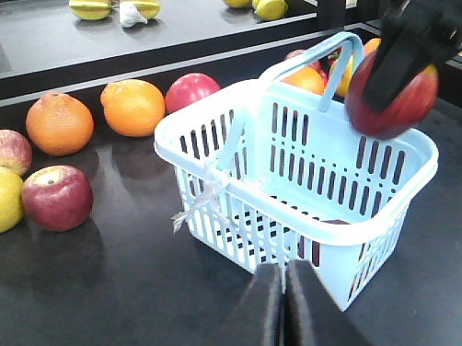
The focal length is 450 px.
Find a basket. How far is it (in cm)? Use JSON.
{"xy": [271, 161], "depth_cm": 65.2}
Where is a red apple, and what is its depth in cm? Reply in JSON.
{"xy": [58, 197], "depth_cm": 54.8}
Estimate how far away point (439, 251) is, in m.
0.564
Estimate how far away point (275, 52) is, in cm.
92.6
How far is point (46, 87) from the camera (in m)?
0.813
